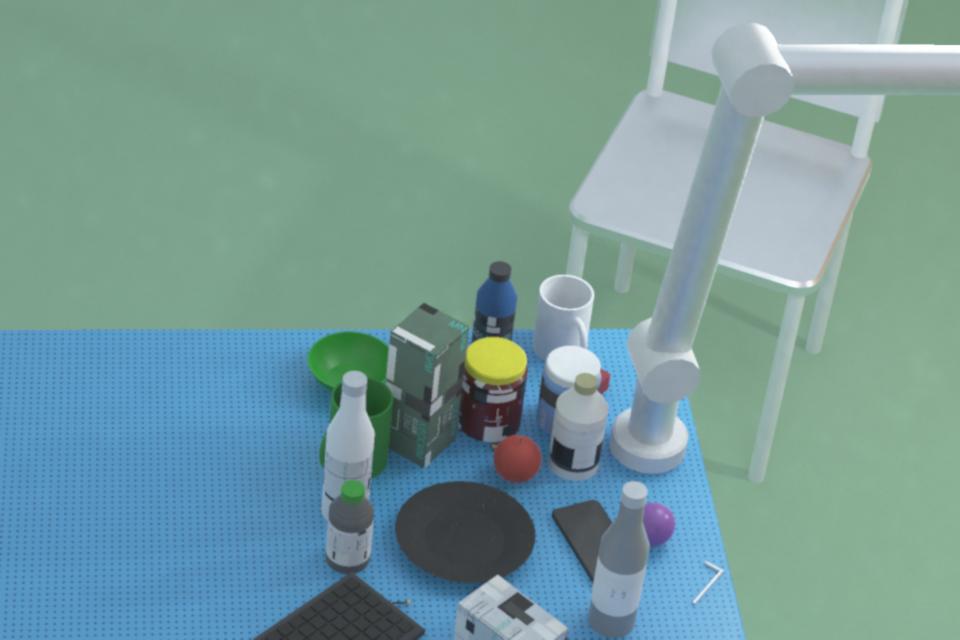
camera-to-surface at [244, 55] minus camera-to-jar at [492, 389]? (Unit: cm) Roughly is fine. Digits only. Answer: 195
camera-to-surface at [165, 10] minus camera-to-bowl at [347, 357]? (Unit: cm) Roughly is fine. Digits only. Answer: 189
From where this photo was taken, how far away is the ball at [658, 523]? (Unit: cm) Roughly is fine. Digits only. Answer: 328
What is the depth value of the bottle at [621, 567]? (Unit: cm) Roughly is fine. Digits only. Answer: 311
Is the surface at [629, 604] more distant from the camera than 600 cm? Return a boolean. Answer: false
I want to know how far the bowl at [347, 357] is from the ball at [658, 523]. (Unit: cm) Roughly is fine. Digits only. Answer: 52
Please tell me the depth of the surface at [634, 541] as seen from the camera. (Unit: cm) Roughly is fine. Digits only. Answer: 309
